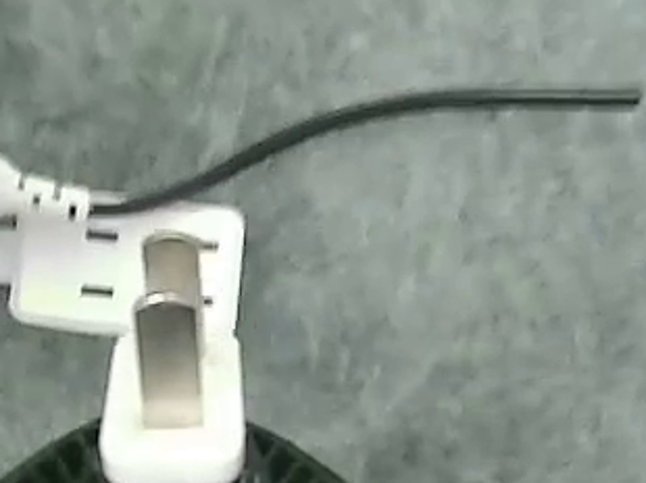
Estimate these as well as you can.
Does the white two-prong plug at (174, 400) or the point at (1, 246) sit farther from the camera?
the point at (1, 246)
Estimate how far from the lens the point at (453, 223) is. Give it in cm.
about 24.4 centimetres
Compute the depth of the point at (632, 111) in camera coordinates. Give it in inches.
about 10.3 inches
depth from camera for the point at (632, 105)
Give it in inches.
about 10.3 inches
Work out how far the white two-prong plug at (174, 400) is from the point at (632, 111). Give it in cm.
about 19.4 centimetres
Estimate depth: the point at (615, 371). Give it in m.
about 0.261 metres
